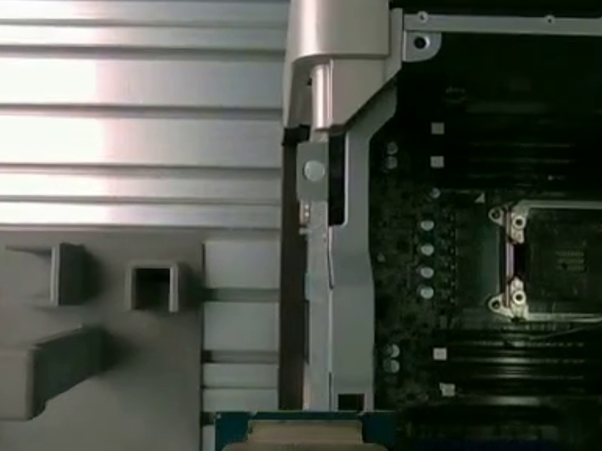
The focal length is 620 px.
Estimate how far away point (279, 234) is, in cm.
40.3
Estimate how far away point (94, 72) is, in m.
0.409
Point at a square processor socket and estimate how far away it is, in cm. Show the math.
Location: (566, 247)
Endpoints: (562, 318), (564, 201)
Size in pixels = sqrt((564 - 562)**2 + (318 - 201)**2) = 117 px
Real size ~ 7.3 cm
Distance from the camera = focal length * real size / size in pixels = 620 * 7.3 / 117 = 38.7 cm
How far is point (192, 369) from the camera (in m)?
0.394
